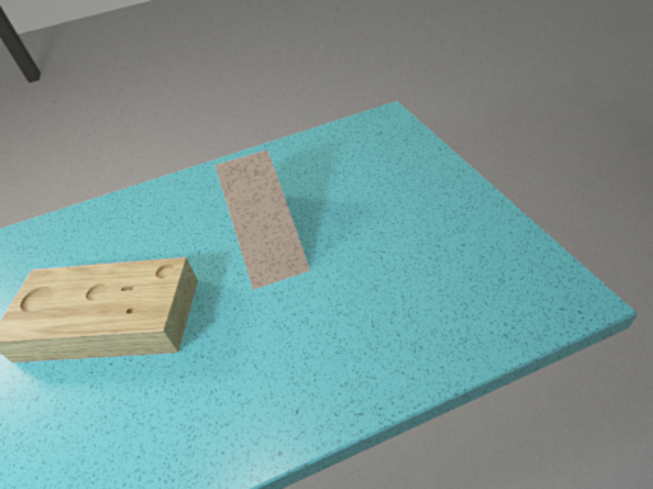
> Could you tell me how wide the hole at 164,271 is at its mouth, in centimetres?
2.2 centimetres.
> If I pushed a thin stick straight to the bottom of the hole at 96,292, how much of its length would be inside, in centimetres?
0.4 centimetres.
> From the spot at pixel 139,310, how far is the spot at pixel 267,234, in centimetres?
16.9 centimetres.
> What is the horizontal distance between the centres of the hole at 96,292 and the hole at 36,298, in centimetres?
7.1 centimetres.
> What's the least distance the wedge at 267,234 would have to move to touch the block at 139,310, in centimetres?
6.2 centimetres.
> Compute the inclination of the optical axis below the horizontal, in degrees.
45°.
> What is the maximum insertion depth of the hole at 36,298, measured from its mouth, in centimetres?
0.5 centimetres.
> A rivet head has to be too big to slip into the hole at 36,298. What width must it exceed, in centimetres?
3.6 centimetres.
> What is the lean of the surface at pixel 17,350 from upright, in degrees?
0°.
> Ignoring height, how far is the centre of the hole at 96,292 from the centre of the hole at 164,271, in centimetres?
7.7 centimetres.
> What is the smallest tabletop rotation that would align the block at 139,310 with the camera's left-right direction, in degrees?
1°.
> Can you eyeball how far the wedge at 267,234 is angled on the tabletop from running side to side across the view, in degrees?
72°.
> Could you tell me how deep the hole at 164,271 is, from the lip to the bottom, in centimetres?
0.6 centimetres.
